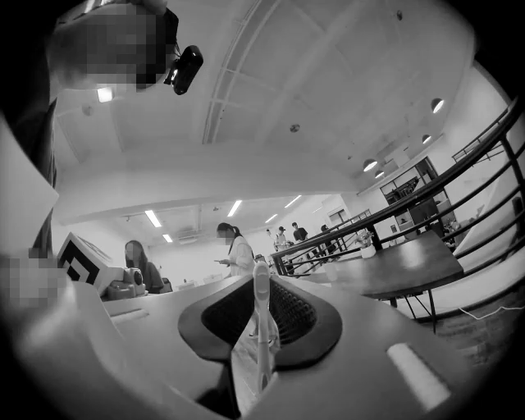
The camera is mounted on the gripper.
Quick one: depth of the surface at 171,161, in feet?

~5.6 ft

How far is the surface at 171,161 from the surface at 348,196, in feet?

~21.2 ft

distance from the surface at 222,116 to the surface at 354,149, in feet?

~15.5 ft

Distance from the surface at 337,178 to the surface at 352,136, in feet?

~5.6 ft

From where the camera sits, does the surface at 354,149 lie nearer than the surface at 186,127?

nope

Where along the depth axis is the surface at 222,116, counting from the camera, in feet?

~5.8 ft

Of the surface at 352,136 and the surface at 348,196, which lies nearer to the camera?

the surface at 352,136

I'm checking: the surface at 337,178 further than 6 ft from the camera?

yep

